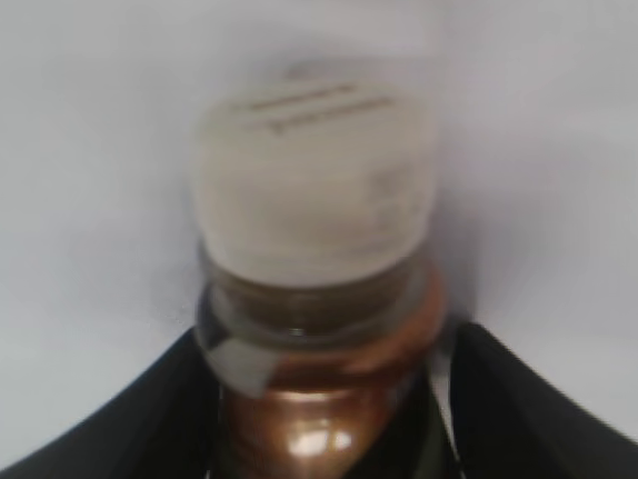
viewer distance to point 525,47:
9 cm.
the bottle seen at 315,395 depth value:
8 cm.
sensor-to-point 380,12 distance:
9 cm.
